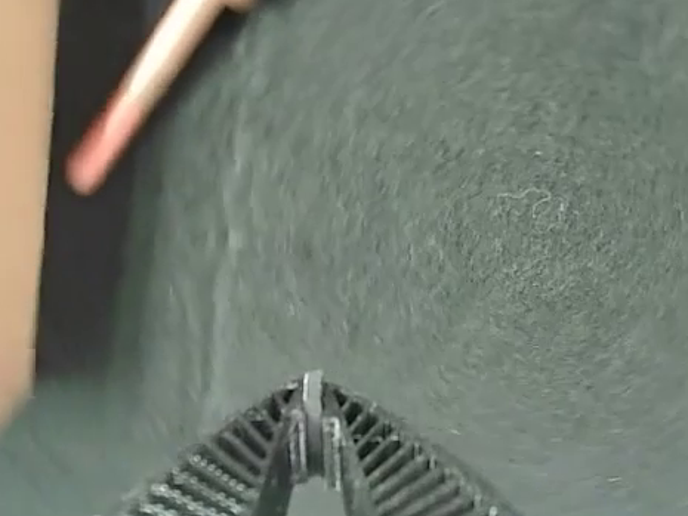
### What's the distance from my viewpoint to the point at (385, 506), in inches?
3.6 inches

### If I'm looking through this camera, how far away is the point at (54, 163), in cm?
18.7 centimetres

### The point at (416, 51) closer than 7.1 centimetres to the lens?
No

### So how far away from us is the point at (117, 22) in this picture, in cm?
16.8 centimetres

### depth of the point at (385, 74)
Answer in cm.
16.4 centimetres

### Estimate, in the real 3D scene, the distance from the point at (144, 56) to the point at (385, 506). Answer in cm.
12.3 centimetres

